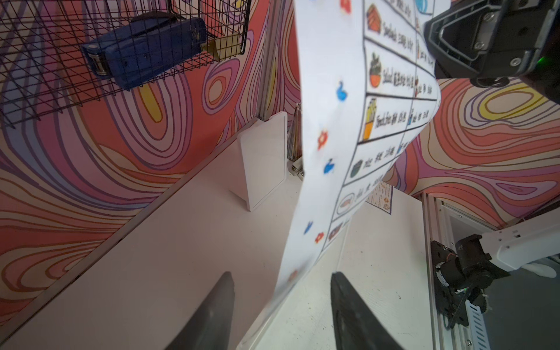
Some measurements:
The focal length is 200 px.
For this image, is the camera closer to point (414, 89) or not, when compared with point (197, 163)? yep
For this image, is the camera closer to point (377, 223) or not, when compared with point (432, 206)? yep
For this image, is the camera closer to point (323, 236) or not, when compared with point (504, 213)? yep
What's the 3D distance point (414, 89) to point (323, 236) in cm? Just the number. 11.4
What distance is point (446, 266) from the camera at in cm? Just the number. 51.5
I want to know how far point (432, 206) is from point (377, 223). [cm] Just the number. 28.0
